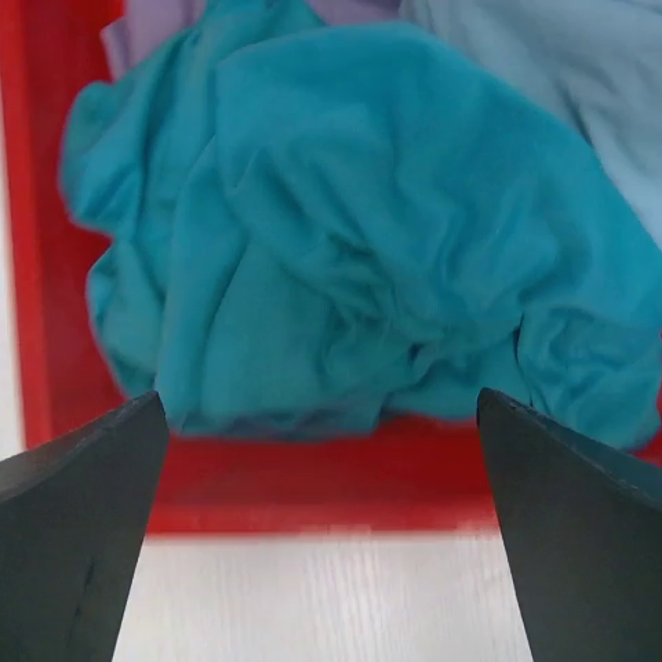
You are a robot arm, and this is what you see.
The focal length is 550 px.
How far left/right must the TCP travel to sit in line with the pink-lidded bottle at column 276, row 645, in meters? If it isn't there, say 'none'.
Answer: none
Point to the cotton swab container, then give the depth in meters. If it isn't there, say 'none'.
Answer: none
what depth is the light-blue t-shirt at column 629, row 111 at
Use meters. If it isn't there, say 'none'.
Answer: The distance from the camera to the light-blue t-shirt at column 629, row 111 is 0.191m.
